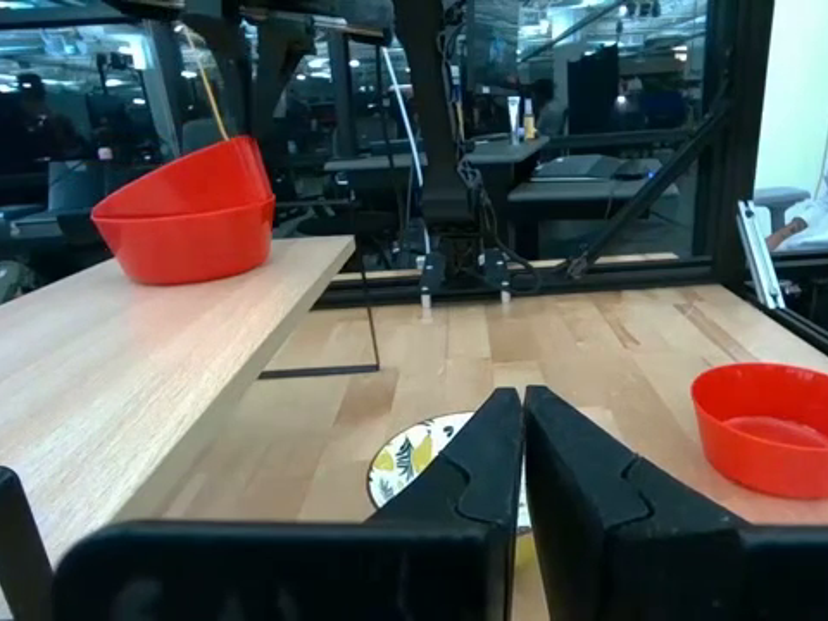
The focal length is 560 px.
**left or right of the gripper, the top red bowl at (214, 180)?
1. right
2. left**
2.

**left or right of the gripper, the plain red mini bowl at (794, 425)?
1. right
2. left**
1.

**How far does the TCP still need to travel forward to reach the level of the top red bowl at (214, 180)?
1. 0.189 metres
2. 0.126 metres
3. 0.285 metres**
3.

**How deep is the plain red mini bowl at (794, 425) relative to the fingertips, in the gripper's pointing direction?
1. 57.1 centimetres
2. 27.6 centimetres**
2.

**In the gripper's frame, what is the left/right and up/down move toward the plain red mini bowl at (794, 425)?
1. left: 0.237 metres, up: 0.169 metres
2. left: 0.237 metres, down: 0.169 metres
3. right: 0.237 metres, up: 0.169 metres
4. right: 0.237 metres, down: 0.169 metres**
4.

